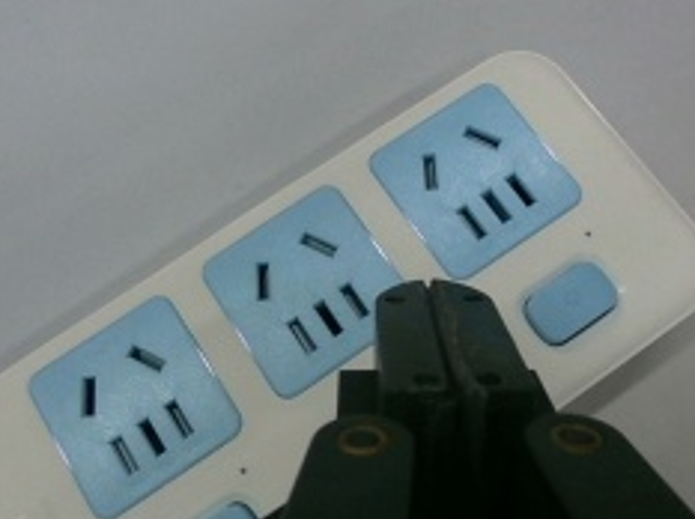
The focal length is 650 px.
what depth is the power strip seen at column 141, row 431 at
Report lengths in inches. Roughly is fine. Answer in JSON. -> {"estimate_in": 5}
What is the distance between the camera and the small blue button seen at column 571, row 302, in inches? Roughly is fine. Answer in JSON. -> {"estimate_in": 5}
